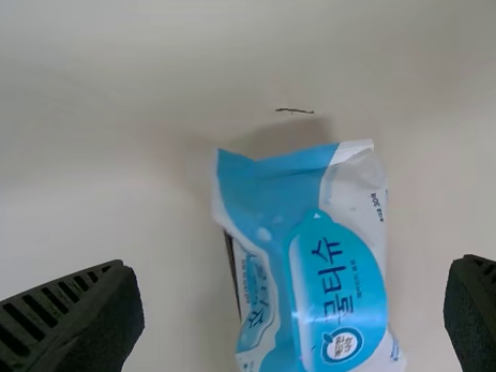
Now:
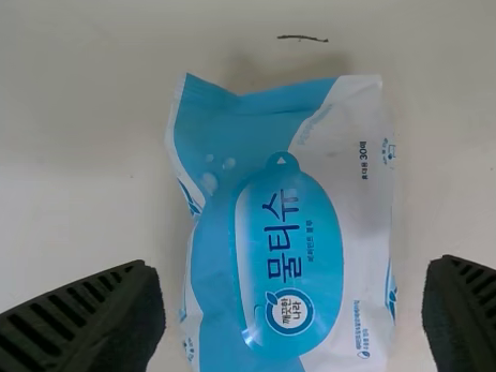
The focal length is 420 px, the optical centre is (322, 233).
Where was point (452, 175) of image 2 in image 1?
[416, 206]
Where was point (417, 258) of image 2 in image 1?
[399, 275]
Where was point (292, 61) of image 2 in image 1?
[288, 128]
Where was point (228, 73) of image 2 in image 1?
[237, 140]
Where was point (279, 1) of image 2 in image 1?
[273, 83]
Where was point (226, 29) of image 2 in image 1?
[233, 106]
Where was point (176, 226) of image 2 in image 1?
[200, 274]
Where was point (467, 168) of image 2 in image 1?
[426, 200]
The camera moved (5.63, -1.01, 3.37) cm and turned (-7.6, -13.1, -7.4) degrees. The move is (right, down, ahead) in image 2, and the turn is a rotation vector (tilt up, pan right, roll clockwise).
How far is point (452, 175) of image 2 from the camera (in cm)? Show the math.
In image 1: (416, 206)
Lens distortion: small
Without the rotation = (416, 206) rotated by (7.6, 13.1, 7.4) degrees = (534, 165)
Parallax in x = 534 - 452 = 82 px
Pixels from centre = 534 - 322 = 212 px
Depth = (focal length * move right - pixels from centre * move ahead) / parallax = (420 * 5.63 - 212 * 3.37) / 82 = (2364.6 - 714.44) / 82 = 1650.16 / 82 = 20.1 cm
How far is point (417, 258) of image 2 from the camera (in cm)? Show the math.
In image 1: (399, 275)
Lens distortion: small
Without the rotation = (399, 275) rotated by (7.6, 13.1, 7.4) degrees = (501, 237)
Parallax in x = 501 - 417 = 84 px
Pixels from centre = 501 - 322 = 179 px
Depth = (focal length * move right - pixels from centre * move ahead) / parallax = (420 * 5.63 - 179 * 3.37) / 84 = (2364.6 - 603.23) / 84 = 1761.37 / 84 = 21.0 cm
